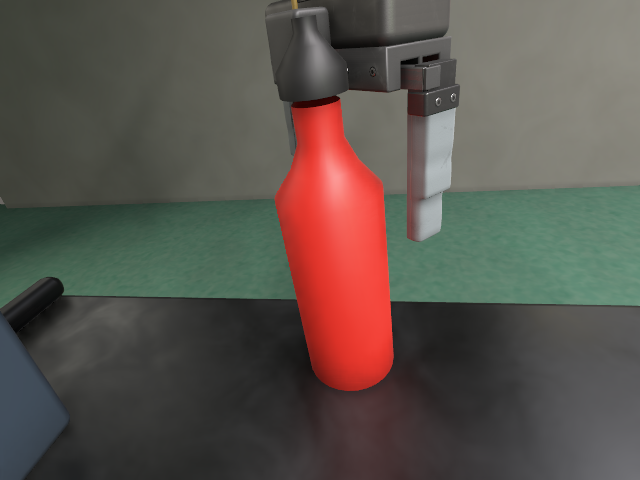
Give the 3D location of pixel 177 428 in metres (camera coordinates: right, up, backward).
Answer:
(-0.096, -0.128, -0.254)

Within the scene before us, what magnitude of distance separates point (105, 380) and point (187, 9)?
101.21 inches

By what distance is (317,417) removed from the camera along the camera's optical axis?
249 millimetres

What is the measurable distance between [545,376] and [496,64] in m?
2.36

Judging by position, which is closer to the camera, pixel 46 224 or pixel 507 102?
pixel 507 102

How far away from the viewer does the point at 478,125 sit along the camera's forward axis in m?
2.34

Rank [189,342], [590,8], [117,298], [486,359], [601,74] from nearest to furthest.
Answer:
[486,359] → [189,342] → [117,298] → [590,8] → [601,74]

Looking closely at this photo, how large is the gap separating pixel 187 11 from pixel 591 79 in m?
2.40

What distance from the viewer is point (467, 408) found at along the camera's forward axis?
0.24 metres

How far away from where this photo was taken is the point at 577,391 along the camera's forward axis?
0.24 m

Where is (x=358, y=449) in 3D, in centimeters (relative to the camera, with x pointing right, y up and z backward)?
(2.3, -12.7, -22.8)

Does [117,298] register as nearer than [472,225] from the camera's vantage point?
Yes

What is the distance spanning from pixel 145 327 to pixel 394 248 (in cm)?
177.2

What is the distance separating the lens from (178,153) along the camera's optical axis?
2771mm

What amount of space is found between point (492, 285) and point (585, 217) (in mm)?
892

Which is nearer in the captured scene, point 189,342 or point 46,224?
point 189,342

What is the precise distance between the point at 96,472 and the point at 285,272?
1.71m

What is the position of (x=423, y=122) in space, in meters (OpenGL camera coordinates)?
(0.051, 0.057, -0.183)

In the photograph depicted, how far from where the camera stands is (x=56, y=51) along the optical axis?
8.326 ft

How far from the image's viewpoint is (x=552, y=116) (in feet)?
7.37

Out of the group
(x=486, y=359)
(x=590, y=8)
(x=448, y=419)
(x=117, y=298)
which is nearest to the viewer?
(x=448, y=419)

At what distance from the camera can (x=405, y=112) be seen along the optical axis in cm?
237.0

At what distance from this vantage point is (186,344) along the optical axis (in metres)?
0.32
